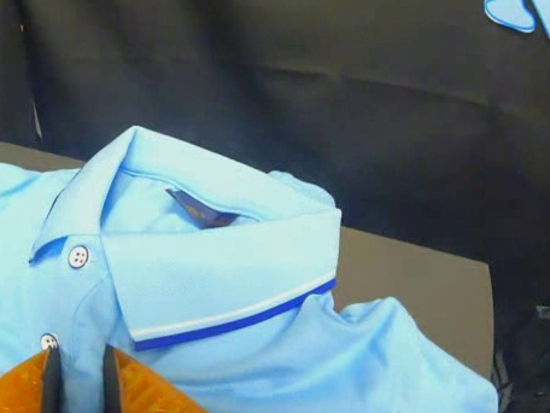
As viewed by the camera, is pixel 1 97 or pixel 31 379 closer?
pixel 31 379

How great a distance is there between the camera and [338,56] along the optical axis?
687 millimetres

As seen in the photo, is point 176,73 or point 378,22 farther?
point 176,73

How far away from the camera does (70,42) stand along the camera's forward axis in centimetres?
67.5

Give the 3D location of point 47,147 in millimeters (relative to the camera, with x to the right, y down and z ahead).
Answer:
(-555, -174, 854)

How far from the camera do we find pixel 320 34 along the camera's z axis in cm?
66.8

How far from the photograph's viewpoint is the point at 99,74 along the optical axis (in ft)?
2.411

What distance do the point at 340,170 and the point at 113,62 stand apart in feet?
1.748

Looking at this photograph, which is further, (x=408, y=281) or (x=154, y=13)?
(x=154, y=13)

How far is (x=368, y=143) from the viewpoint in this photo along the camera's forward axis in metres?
0.774

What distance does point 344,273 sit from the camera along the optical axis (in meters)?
0.247

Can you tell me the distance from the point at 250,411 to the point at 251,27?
2.332ft

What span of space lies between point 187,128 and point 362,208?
429 millimetres

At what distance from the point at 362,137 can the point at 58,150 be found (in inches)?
28.16

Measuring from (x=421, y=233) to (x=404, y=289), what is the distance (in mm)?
674

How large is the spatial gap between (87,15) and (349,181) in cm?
65.7

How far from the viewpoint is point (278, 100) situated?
0.759 m

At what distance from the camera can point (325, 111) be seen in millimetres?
756

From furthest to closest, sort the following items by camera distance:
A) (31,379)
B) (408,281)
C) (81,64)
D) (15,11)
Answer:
(81,64), (15,11), (408,281), (31,379)

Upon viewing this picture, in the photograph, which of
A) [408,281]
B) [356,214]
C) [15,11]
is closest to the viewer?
[408,281]

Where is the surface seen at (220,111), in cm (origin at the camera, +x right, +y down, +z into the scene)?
(-10.3, -22.1, 79.1)

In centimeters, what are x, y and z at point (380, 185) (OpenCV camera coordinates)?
(23.0, -4.8, 82.4)

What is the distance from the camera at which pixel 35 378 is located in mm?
97
